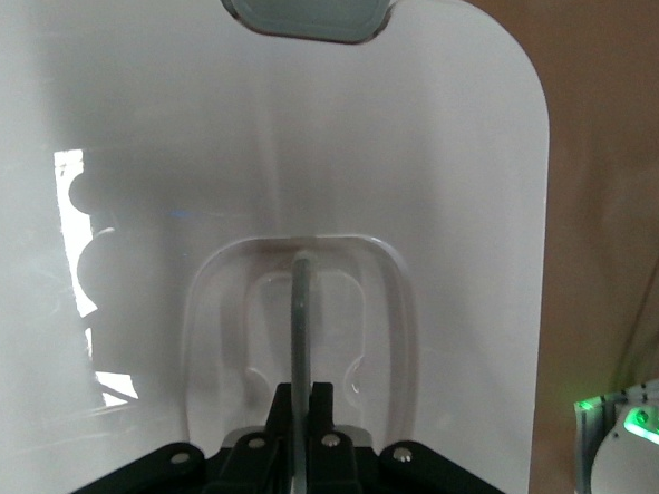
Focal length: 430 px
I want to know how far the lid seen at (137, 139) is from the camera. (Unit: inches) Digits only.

7.3

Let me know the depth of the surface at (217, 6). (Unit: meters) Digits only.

0.185

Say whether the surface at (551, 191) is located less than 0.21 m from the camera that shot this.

No

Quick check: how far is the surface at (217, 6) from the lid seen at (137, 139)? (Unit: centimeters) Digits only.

6.7

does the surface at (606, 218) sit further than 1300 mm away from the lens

No

